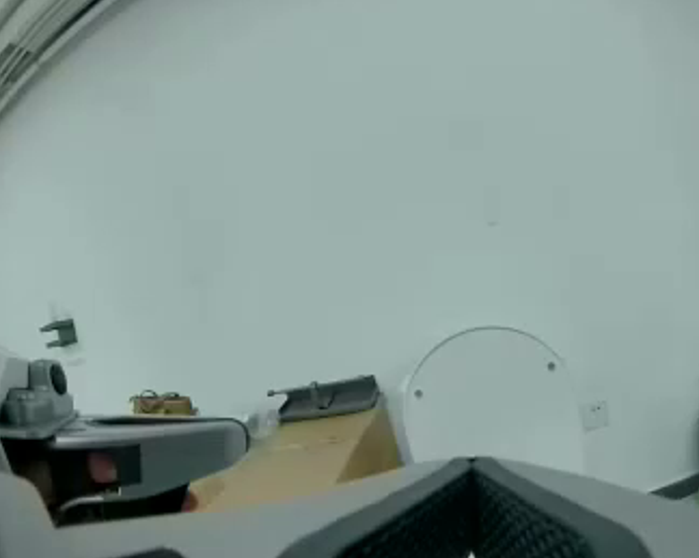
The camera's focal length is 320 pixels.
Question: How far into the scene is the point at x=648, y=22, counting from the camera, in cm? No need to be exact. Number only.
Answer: 60

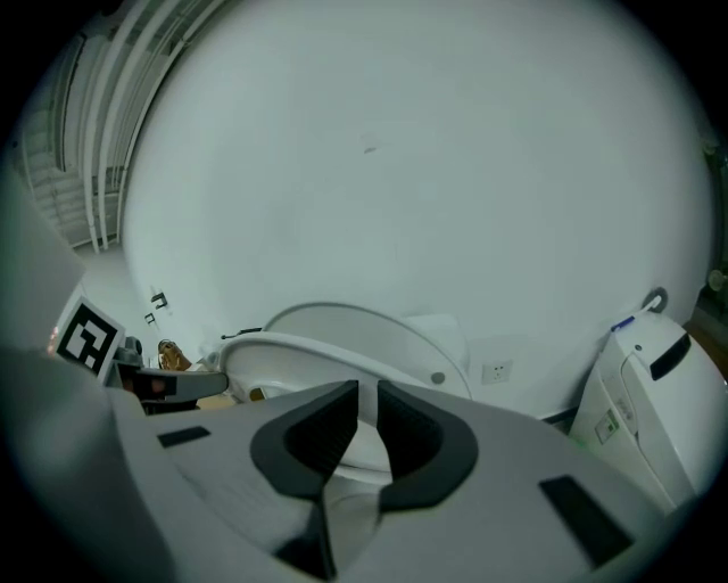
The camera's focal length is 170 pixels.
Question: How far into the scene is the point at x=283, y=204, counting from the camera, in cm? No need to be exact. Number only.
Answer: 37

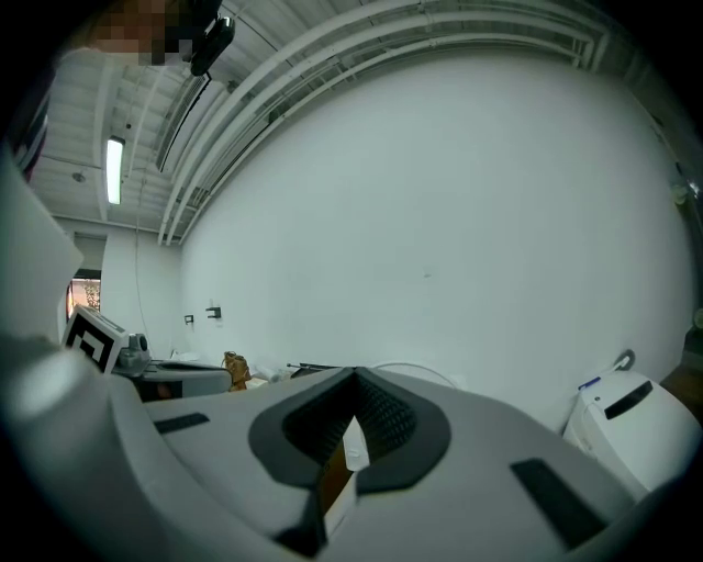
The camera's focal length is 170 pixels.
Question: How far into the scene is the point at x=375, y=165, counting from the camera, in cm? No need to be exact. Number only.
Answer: 67

